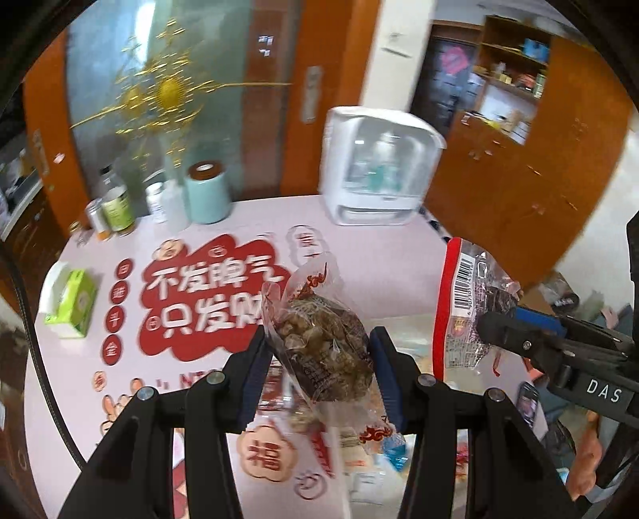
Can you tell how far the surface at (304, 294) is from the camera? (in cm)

11 cm

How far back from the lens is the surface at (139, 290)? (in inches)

16 in

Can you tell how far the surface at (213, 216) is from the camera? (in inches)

22 in

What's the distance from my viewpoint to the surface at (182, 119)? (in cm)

45 cm

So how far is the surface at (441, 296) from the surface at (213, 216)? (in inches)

22 in

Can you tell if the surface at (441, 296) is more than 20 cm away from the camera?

no

